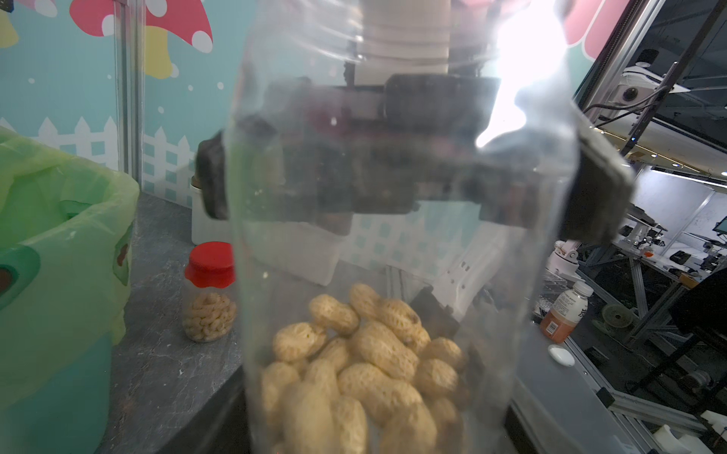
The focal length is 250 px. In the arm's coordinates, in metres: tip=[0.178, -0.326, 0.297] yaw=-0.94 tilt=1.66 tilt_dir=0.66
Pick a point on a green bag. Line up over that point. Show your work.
Green bag: at (66, 201)
Spot straight below the gripper: (367, 363)
Gap right in the picture: about -0.224 m
Gap up in the picture: about 0.114 m
Picture right, in the arm's axes = (cos(yaw), sin(yaw)) = (cos(-0.94), sin(-0.94)) = (0.590, -0.808)
Picture up, in the arm's axes = (-sin(yaw), cos(yaw)) = (0.808, 0.590)
Move = gap right * picture right + gap up * picture up = -0.224 * (0.590, -0.808) + 0.114 * (0.808, 0.590) = (-0.040, 0.248) m
Goal = tip + move = (0.178, -0.326) + (-0.040, 0.248) = (0.138, -0.078) m
Distance to move = sqrt((-0.040)^2 + 0.248^2) = 0.251 m
Lined up to begin with (within 0.02 m)? 0.251 >= 0.02, so no
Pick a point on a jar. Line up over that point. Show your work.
Jar: at (208, 298)
Spot straight below the gripper: (367, 363)
Gap right in the picture: about -0.164 m
Gap up in the picture: about 0.218 m
Picture right, in the arm's axes = (cos(yaw), sin(yaw)) = (cos(-0.94), sin(-0.94)) = (0.590, -0.808)
Picture up, in the arm's axes = (-sin(yaw), cos(yaw)) = (0.808, 0.590)
Move = gap right * picture right + gap up * picture up = -0.164 * (0.590, -0.808) + 0.218 * (0.808, 0.590) = (0.079, 0.261) m
Goal = tip + move = (0.178, -0.326) + (0.079, 0.261) = (0.257, -0.065) m
Distance to move = sqrt(0.079^2 + 0.261^2) = 0.273 m
Lined up to begin with (within 0.02 m)? 0.273 >= 0.02, so no
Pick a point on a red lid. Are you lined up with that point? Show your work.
Red lid: at (210, 268)
Spot straight below the gripper: (367, 363)
Gap right in the picture: about -0.167 m
Gap up in the picture: about 0.221 m
Picture right, in the arm's axes = (cos(yaw), sin(yaw)) = (cos(-0.94), sin(-0.94)) = (0.590, -0.808)
Picture up, in the arm's axes = (-sin(yaw), cos(yaw)) = (0.808, 0.590)
Move = gap right * picture right + gap up * picture up = -0.167 * (0.590, -0.808) + 0.221 * (0.808, 0.590) = (0.080, 0.265) m
Goal = tip + move = (0.178, -0.326) + (0.080, 0.265) = (0.258, -0.061) m
Distance to move = sqrt(0.080^2 + 0.265^2) = 0.277 m
Lined up (within 0.02 m)? 0.277 >= 0.02, so no
